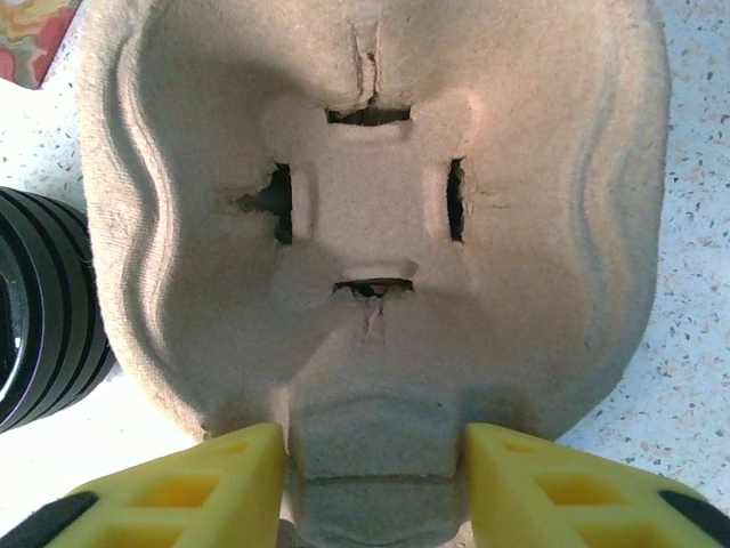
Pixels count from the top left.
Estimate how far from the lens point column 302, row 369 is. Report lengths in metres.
Roughly 0.092 metres from the viewpoint.

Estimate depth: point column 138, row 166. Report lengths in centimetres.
It's roughly 8.1 centimetres from the lens.

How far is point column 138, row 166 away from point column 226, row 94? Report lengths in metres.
Somewhere around 0.027 metres.

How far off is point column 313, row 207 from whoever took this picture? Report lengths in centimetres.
Roughly 11.7 centimetres from the viewpoint.

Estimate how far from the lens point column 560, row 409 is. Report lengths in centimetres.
Looks like 8.7 centimetres.

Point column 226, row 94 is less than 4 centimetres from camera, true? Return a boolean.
False

